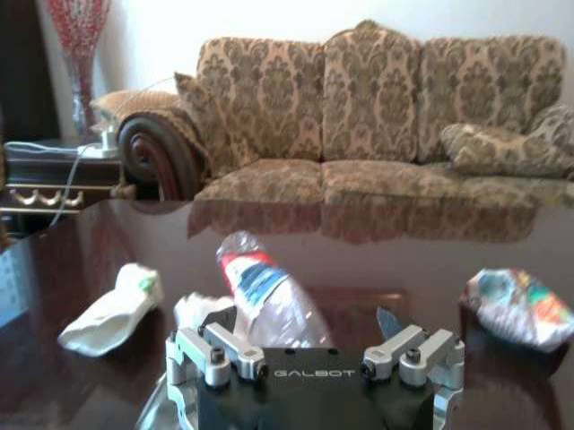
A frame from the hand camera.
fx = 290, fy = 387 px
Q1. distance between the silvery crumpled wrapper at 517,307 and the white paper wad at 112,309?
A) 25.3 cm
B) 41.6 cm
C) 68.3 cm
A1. B) 41.6 cm

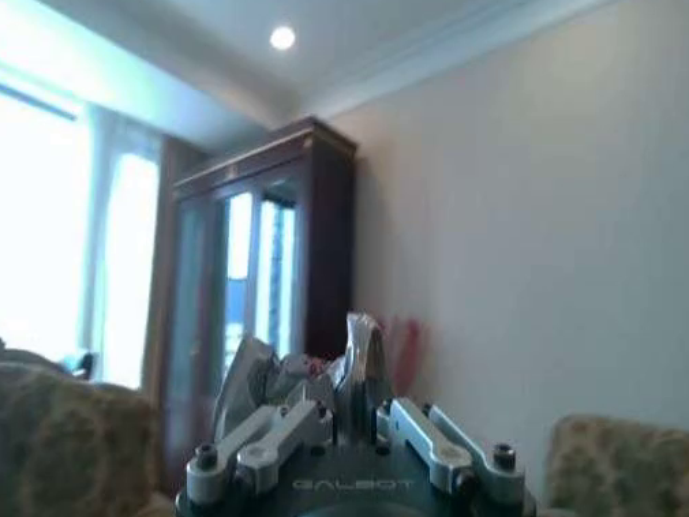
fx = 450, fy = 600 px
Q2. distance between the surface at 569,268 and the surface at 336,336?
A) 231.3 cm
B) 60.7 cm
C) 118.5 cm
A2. C) 118.5 cm

